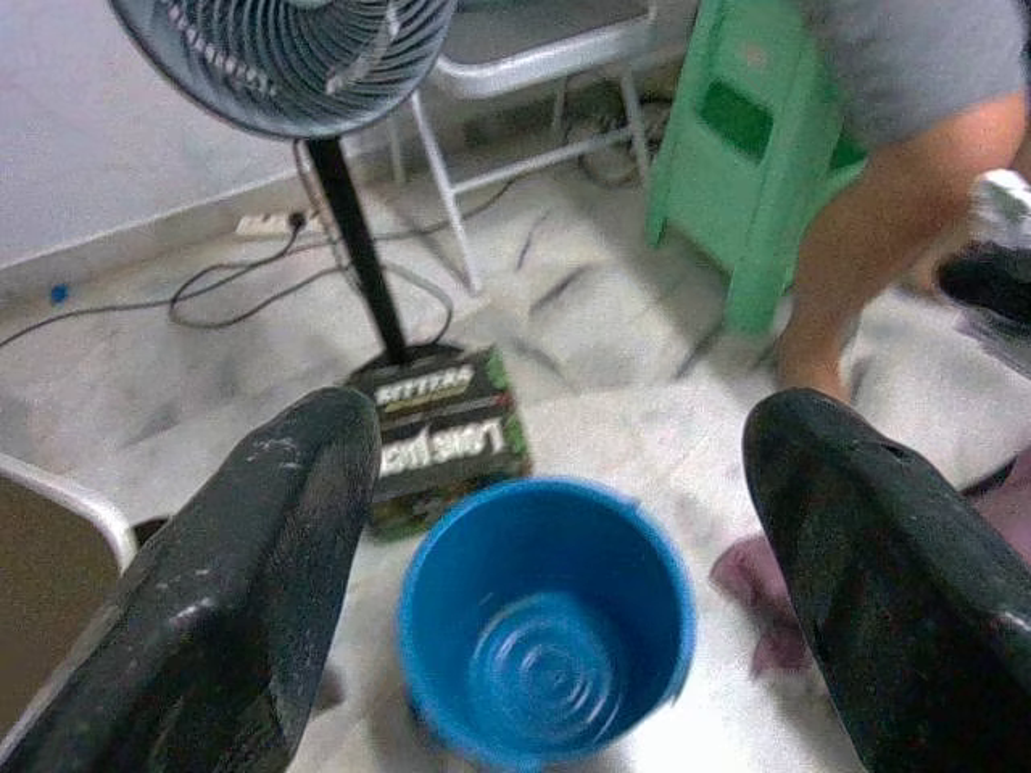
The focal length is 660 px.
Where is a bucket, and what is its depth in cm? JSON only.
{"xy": [550, 611], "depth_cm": 81.4}
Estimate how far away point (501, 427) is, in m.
0.82
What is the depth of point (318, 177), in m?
0.70
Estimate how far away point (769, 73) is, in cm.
86.7
